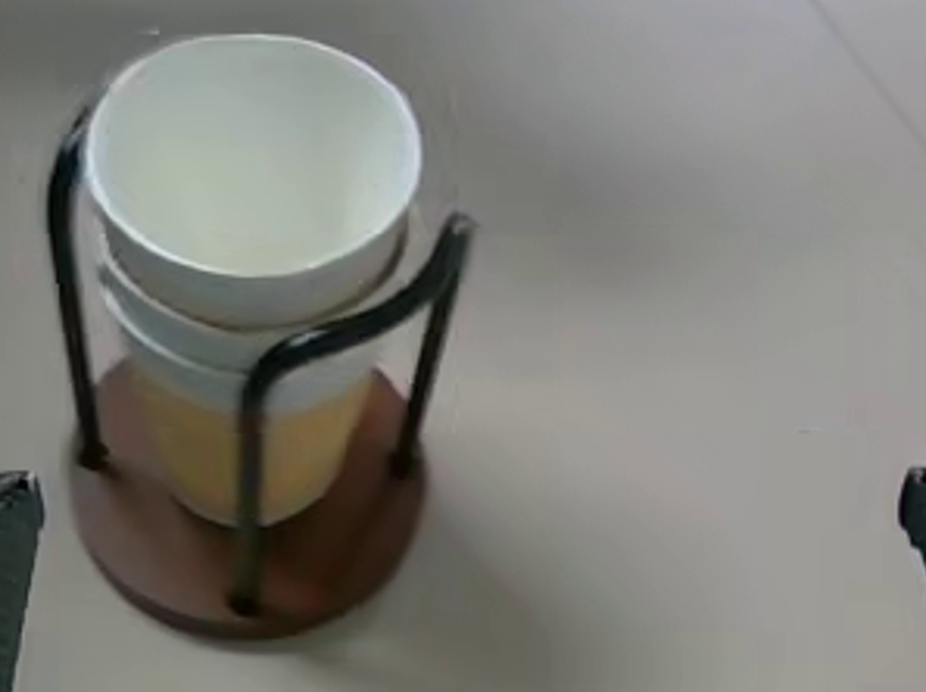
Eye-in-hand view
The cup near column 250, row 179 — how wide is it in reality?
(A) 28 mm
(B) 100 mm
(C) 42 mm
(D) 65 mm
D
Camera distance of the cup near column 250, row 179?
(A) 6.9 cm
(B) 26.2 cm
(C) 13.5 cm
B
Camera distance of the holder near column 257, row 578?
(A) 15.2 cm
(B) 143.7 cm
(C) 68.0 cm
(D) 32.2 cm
D
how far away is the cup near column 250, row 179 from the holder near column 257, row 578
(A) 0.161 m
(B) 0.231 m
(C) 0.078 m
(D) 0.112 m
D
